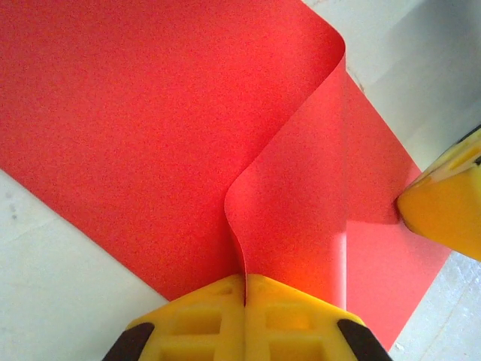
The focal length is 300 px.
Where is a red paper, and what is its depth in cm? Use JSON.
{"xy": [140, 104], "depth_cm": 8.3}
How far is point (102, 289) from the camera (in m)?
0.081
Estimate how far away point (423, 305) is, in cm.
12.4
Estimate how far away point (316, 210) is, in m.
0.101
